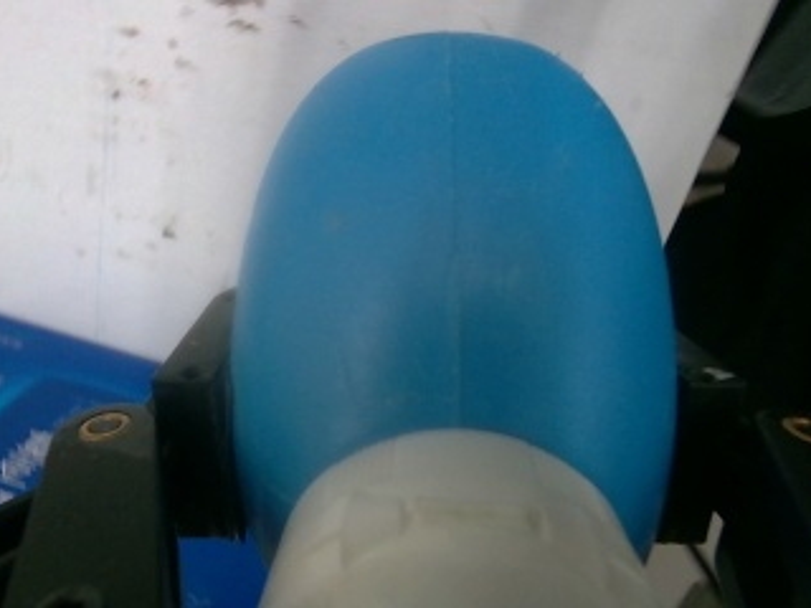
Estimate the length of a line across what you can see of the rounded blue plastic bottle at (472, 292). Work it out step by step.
True size: about 6.0 cm
Edges: (238, 294), (666, 291)
Size in pixels = sqrt((666 - 238)^2 + (294 - 291)^2) = 428 px
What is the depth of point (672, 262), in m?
0.438
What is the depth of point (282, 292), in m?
0.074
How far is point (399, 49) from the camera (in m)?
0.084
